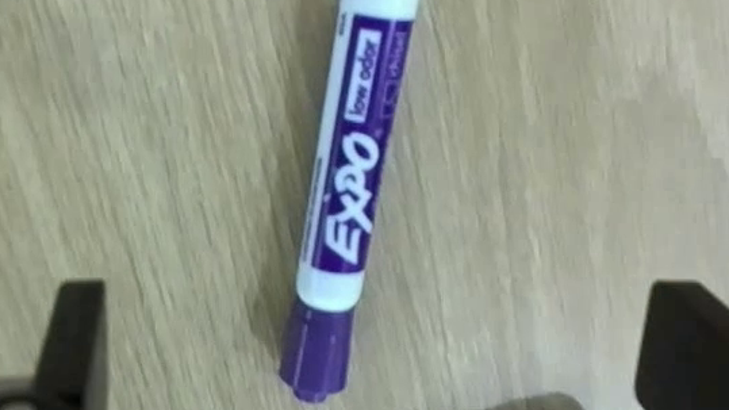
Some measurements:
The point at (545, 393) appears at a camera distance of 289 millimeters.
The point at (639, 221) lies at a distance from the point at (609, 103) of about 34 millimeters.
The point at (153, 68) appears at a camera distance of 237 millimeters.
The depth of the point at (639, 221) is 277 millimeters.
The photo places the point at (561, 35) at a depth of 256 millimeters.
The point at (561, 35) and the point at (445, 27) sit about 29 millimeters from each other.
The range from the camera to the point at (445, 27) is 249 millimeters.
The point at (609, 103) is at a depth of 265 millimeters.
